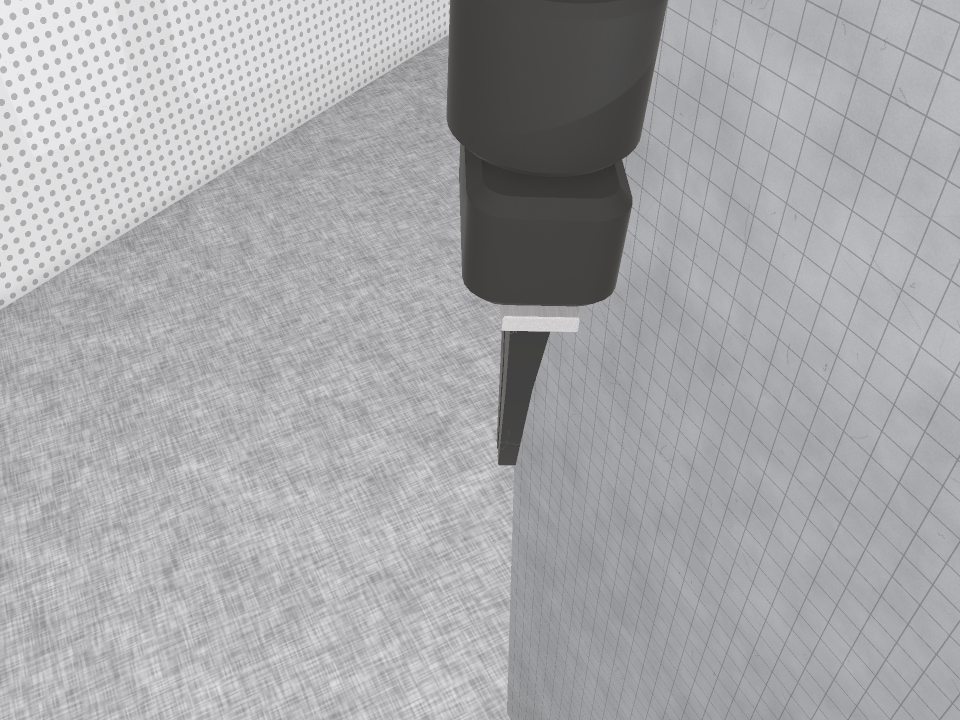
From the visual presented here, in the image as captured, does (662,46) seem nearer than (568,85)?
No

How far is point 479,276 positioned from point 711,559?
1.477 feet

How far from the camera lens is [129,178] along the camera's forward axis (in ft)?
7.351

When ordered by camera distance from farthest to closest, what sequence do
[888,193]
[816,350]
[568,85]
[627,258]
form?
[627,258]
[816,350]
[888,193]
[568,85]

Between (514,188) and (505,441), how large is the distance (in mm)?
137

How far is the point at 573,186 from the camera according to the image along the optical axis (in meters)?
0.256

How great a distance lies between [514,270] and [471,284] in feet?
0.053

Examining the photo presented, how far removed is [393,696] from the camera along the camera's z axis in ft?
4.638

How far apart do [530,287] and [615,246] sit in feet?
0.090

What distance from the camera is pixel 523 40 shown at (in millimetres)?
229

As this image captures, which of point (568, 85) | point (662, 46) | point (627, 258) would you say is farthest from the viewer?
point (627, 258)

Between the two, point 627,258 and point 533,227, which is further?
point 627,258

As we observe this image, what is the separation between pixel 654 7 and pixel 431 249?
2021mm

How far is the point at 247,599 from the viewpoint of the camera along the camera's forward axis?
1539 millimetres

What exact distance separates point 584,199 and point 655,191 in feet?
1.065

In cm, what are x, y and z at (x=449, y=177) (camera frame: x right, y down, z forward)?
(-8.3, -49.9, 247.0)

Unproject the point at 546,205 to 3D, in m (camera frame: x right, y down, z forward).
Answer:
(0.018, -0.043, 0.251)

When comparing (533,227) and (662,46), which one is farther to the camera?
(662,46)

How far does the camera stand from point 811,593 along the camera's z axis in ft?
1.809

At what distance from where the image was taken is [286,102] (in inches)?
101.97

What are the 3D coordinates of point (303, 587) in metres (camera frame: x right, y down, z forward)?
(-0.304, 0.392, 1.555)

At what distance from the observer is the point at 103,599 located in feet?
5.055

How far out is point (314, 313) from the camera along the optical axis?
2.069m
